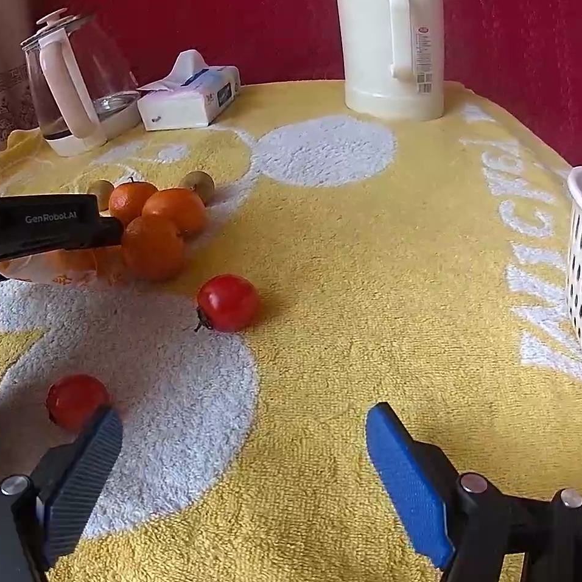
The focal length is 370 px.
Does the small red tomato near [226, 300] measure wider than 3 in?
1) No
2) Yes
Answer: 1
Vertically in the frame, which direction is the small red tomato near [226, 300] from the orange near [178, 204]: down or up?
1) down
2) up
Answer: 1
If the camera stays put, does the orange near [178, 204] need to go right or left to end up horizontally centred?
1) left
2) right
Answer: 2
